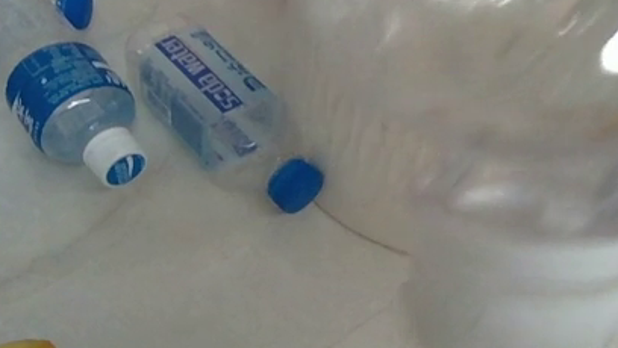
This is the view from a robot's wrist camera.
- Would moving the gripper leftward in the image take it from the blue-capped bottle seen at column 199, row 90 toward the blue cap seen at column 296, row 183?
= no
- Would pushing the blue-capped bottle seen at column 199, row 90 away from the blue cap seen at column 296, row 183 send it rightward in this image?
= no
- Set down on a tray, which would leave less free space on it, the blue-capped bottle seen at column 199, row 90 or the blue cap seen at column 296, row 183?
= the blue-capped bottle
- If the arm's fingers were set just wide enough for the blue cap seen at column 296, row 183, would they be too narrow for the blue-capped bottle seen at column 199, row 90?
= yes
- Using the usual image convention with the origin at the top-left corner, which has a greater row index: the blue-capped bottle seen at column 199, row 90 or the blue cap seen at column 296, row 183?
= the blue cap
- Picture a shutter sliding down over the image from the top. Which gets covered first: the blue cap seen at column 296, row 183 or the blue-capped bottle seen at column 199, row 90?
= the blue-capped bottle
